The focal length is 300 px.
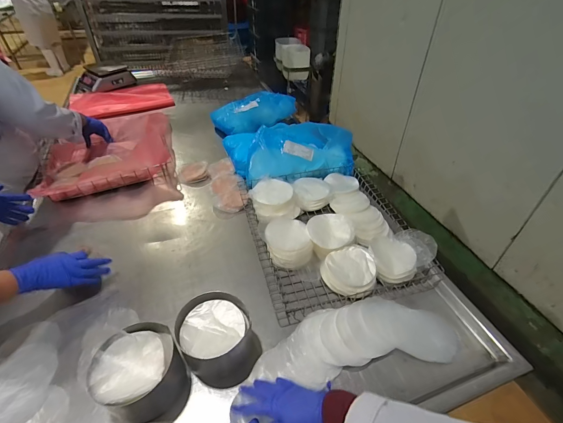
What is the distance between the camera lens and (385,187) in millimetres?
2350

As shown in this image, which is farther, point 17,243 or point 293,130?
point 293,130

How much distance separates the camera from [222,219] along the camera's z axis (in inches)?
38.05

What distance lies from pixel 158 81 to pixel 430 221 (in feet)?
6.536

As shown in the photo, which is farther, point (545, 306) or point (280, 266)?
point (545, 306)

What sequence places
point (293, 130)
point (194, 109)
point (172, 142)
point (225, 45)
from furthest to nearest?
point (225, 45)
point (194, 109)
point (172, 142)
point (293, 130)

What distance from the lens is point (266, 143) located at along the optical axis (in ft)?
3.555

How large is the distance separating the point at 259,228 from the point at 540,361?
4.957 ft

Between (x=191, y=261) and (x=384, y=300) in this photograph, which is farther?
(x=191, y=261)

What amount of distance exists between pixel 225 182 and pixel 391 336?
0.743 meters

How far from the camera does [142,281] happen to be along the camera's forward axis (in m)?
0.806

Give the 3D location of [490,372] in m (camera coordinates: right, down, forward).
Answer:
(0.430, 0.330, 0.618)

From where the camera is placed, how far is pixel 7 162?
102.1 cm

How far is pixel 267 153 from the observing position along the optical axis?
1.071 m

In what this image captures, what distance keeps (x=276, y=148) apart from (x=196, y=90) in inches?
43.59

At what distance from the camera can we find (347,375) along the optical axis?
617 mm

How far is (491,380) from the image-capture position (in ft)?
1.984

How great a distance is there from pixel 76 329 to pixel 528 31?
151.9cm

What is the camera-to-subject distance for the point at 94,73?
1817mm

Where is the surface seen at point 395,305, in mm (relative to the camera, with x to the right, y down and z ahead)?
(276, 227, 728)

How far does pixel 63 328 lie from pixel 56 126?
2.428 ft

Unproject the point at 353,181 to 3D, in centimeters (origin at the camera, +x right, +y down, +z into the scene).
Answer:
(25.8, -10.7, 108.8)

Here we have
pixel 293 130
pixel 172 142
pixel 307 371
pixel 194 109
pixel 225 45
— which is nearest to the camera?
pixel 307 371
